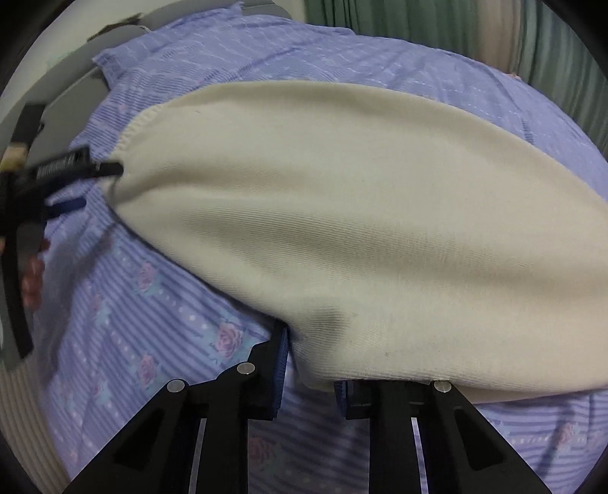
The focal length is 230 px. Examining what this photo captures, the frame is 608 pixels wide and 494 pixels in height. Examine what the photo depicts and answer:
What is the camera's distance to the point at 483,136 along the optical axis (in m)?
0.146

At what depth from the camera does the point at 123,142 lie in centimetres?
19.3

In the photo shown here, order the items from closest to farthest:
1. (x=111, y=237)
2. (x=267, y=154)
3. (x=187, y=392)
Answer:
(x=187, y=392)
(x=267, y=154)
(x=111, y=237)

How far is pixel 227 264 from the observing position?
0.126 m

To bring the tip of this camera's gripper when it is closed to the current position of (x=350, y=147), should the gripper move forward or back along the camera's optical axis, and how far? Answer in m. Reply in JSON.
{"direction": "forward", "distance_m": 0.023}

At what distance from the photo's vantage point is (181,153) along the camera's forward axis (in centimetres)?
15.8

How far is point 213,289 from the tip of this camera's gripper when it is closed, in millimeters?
61

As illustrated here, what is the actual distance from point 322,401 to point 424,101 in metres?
0.245

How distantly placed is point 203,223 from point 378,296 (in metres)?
0.110

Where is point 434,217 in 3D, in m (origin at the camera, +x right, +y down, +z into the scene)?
(0.069, -0.023, 0.113)

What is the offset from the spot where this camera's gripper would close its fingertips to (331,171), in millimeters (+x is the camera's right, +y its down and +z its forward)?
(14, -92, 10)

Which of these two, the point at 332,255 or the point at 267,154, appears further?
the point at 267,154

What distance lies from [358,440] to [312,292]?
0.078m

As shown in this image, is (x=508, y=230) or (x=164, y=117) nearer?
(x=508, y=230)

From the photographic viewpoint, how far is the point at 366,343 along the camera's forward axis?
84 mm

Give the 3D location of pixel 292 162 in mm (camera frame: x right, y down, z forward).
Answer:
(-10, -65, 145)

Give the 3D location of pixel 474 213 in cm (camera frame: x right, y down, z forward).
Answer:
(10.3, -2.9, 11.5)

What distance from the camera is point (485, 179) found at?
131mm

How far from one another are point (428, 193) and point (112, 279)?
0.246m

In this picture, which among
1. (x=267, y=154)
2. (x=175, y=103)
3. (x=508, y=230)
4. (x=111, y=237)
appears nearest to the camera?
(x=508, y=230)

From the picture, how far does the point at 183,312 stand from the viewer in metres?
0.130

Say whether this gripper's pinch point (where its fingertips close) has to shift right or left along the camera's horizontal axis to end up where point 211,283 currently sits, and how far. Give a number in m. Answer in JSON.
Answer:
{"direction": "left", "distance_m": 0.058}

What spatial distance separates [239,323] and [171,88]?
1.505 ft

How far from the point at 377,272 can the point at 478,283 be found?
56 mm

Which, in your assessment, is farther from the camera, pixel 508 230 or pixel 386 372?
pixel 508 230

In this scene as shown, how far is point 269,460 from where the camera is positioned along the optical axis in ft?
0.287

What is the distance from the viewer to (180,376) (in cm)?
11.0
